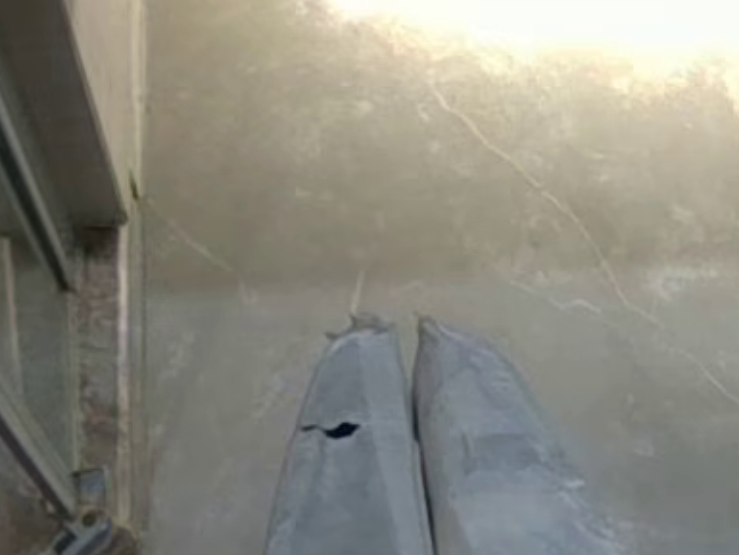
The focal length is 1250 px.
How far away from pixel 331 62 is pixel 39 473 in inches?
14.72

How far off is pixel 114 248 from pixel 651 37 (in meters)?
0.379

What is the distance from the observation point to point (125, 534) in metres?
0.636

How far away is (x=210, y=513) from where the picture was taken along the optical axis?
2.215 ft

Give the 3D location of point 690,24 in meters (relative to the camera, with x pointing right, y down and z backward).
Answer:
(0.207, -0.162, -0.841)

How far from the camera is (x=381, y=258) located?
757 mm

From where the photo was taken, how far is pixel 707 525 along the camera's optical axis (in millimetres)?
682

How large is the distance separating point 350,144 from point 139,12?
163 mm

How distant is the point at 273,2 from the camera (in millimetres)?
842

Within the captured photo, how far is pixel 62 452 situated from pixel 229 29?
0.331 m

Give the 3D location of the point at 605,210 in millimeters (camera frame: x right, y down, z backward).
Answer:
(143, -39, -776)

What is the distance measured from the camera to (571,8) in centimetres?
84.5

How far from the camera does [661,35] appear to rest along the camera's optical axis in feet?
2.747

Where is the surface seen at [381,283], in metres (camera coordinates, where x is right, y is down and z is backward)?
(0.006, 0.006, -0.750)

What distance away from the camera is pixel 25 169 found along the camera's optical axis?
1.933ft

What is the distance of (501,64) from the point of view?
2.704ft

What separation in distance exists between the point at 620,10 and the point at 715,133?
0.107 m
